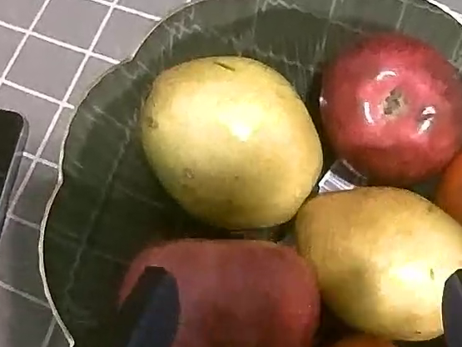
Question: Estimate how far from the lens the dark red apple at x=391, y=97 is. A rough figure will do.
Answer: 8 inches.

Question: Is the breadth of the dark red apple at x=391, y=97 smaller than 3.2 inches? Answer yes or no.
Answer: Yes.

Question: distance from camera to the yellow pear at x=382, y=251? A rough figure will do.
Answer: 7 inches.

